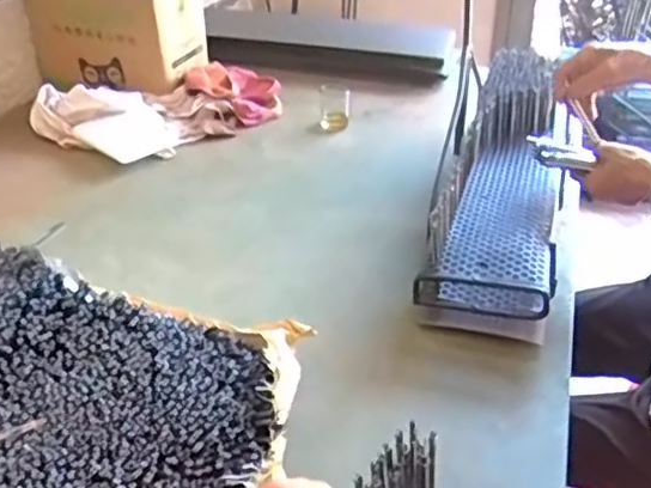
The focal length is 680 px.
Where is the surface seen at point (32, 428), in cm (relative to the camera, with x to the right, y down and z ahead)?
(-23.0, 14.6, 54.9)

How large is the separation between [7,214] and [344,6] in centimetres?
132.7

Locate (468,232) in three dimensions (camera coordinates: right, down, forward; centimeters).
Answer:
(17.3, -1.4, 81.6)

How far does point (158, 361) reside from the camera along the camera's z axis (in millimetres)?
617

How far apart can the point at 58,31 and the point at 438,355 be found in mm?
1039

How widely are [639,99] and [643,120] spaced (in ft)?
0.422

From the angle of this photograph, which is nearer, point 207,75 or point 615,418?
point 615,418

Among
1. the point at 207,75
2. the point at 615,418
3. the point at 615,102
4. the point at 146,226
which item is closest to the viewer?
the point at 615,418

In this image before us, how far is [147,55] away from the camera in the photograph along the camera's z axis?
1.316 metres

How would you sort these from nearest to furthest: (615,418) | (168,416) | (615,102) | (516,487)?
(168,416)
(516,487)
(615,418)
(615,102)

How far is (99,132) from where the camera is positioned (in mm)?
1191

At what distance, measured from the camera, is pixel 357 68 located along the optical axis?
1.423 m

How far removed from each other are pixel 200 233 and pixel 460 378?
0.469 m

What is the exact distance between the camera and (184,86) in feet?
4.355

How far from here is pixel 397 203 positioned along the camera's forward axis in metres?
1.033

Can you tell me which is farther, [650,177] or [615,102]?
[615,102]

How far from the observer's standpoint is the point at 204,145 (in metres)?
1.239

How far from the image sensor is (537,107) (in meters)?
1.056

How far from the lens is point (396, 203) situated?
1.034 meters

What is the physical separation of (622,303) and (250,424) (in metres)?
0.614

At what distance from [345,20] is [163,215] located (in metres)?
1.247

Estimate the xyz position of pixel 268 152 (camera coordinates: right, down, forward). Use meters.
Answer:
(-0.102, -0.165, 1.232)

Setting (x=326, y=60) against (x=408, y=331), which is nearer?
(x=408, y=331)
